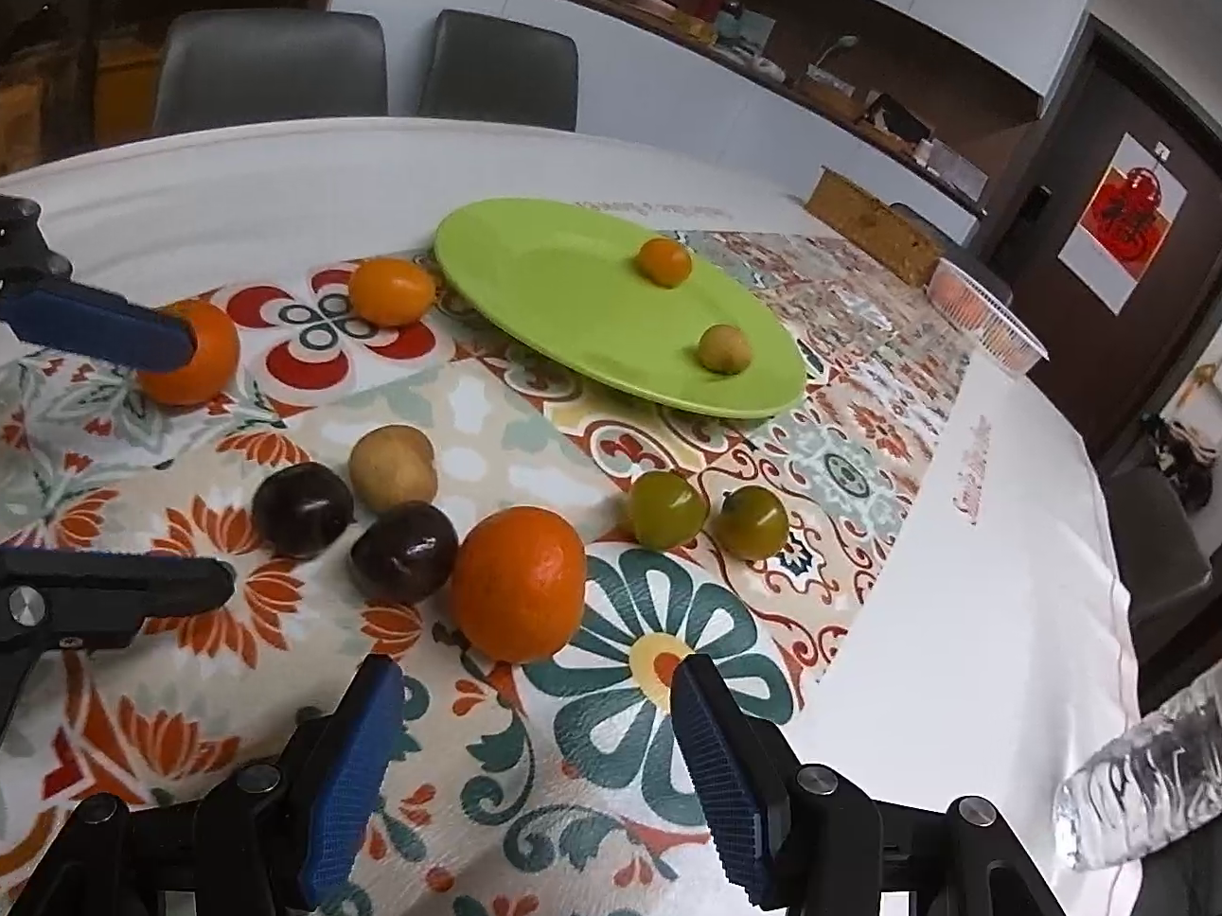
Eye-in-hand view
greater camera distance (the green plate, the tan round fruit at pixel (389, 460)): the green plate
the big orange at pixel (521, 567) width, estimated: 3.3 cm
